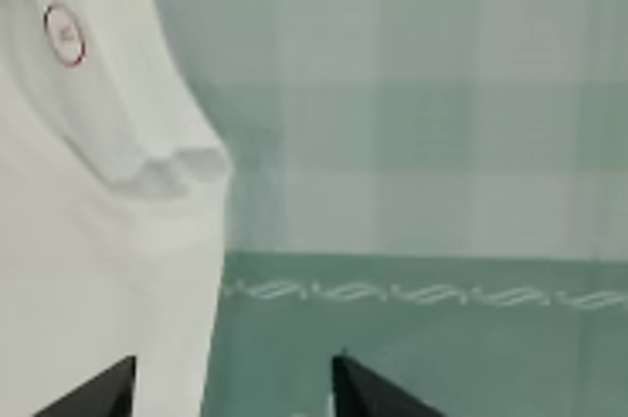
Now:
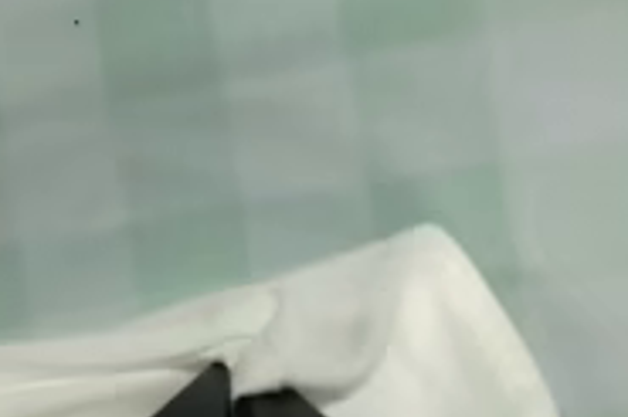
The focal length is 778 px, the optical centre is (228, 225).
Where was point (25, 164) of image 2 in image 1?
out of view
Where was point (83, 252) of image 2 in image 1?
out of view
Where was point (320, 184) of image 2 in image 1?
out of view
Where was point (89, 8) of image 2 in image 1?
out of view
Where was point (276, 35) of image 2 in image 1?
out of view
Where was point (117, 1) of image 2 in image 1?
out of view
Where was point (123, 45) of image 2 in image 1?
out of view
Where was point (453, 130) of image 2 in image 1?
out of view
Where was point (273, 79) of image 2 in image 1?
out of view
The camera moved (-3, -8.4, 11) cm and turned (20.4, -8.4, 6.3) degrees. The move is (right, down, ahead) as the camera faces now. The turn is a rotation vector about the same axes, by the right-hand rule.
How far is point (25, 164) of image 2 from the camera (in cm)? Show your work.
Same point in image 1: out of view, so can't triangulate
Estimated depth ≈ 26.1 cm
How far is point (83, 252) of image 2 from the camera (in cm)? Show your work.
Same point in image 1: out of view, so can't triangulate
Estimated depth ≈ 25.8 cm
